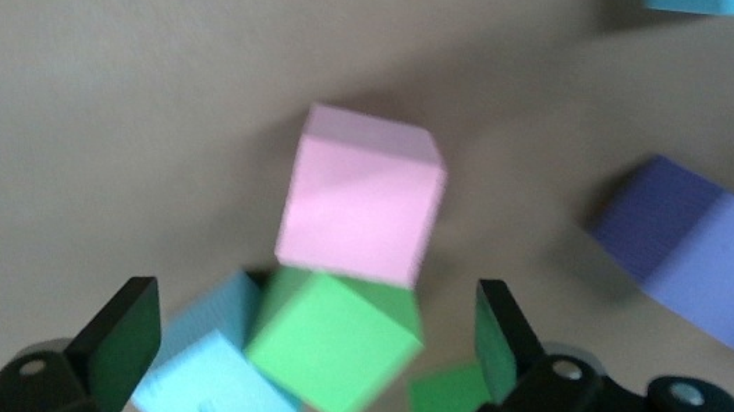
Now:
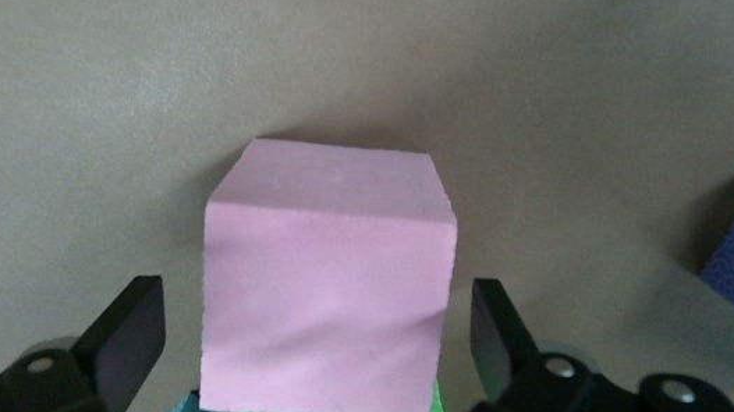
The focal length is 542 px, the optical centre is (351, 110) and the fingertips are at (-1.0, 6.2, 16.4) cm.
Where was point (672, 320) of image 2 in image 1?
[567, 261]
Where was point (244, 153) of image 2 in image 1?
[313, 111]
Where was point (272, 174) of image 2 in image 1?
[335, 126]
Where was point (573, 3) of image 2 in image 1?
[530, 43]
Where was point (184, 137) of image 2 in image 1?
[266, 96]
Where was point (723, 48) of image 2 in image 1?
[624, 88]
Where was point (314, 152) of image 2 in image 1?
[354, 117]
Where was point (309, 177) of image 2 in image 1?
[358, 132]
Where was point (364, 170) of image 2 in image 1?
[390, 133]
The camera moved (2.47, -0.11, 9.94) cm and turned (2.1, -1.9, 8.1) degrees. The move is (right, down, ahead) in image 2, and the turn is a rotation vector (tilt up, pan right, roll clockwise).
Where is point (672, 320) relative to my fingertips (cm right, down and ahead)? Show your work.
Match in image 1: (567, 261)
Lens distortion: small
Corrected for the turn = (567, 261) rotated by (-2.1, 1.9, -8.1) degrees = (612, 251)
Parallax in y = 251 − 320 = -69 px
Pixels from centre = 251 − 110 = 141 px
Depth = (focal length × move down − pixels from centre × move ahead) ÷ parallax = (542 × (-0.11) − 141 × 9.94) ÷ (-69) = (-59.62 − 1401.54) ÷ (-69) = -1461.16 ÷ (-69) = 21.2 cm
Right of the camera ≈ 12.7 cm
Down from the camera ≈ 8.3 cm
From the fingertips = (right, down, depth) − fingertips = (12.7, 8.3, 21.2) − (-1.0, 6.2, 16.4) = (13.7, 2.1, 4.8) cm
Between the fingers? no
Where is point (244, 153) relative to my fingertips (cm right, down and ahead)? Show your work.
Match in image 1: (313, 111)
Lens distortion: small
Corrected for the turn = (313, 111) rotated by (-2.1, 1.9, -8.1) degrees = (333, 135)
Parallax in x = 333 − 244 = 89 px
Pixels from centre = 333 − 351 = -18 px
Depth = (focal length × move right − pixels from centre × move ahead) ÷ parallax = (542 × 2.47 − (-18) × 9.94) ÷ 89 = (1338.74 − (-178.92)) ÷ 89 = 1517.66 ÷ 89 = 17.1 cm
Right of the camera = (x − centre x) × depth ÷ focal length = (244 − 351) × 17.1 ÷ 542 = -3.4 cm
Down from the camera = (y − centre y) × depth ÷ focal length = (153 − 110) × 17.1 ÷ 542 = 1.4 cm
From the fingertips = (right, down, depth) − fingertips = (-3.4, 1.4, 17.1) − (-1.0, 6.2, 16.4) = (-2.4, -4.8, 0.7) cm
Between the fingers? no
